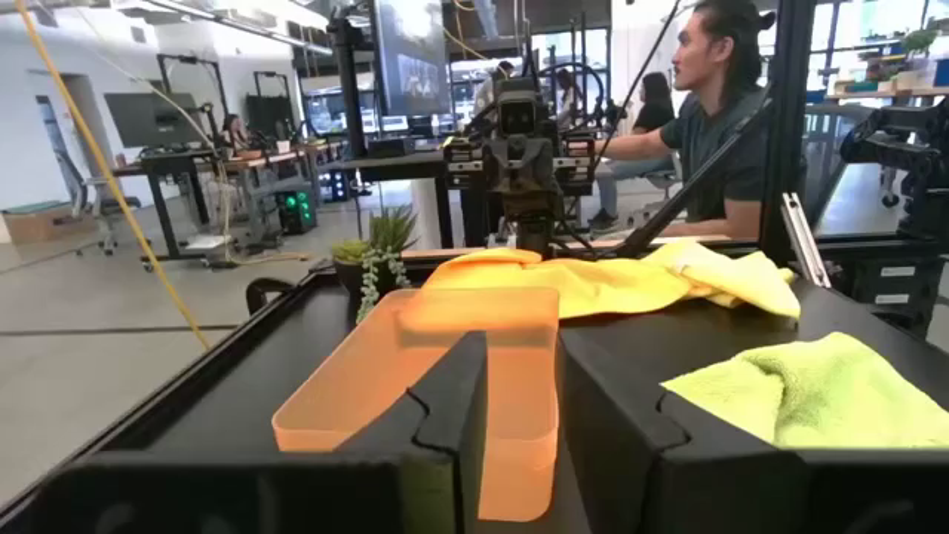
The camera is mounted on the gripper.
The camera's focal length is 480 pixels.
What is the lateral distance, with direction, from the gripper tips to the green towel seen at [816, 393] (mm)? Return JSON. Count right as positive.
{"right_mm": 247}
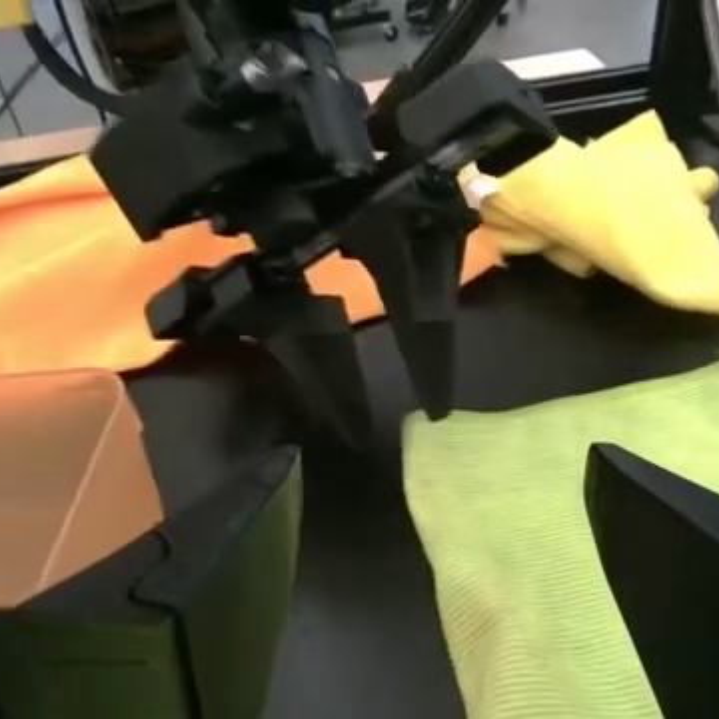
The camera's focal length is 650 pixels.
What is the lateral distance, with direction, from the gripper tips to the green cloth seen at [532, 622] (mm)? Return JSON. Use signs: + is right.
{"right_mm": 36}
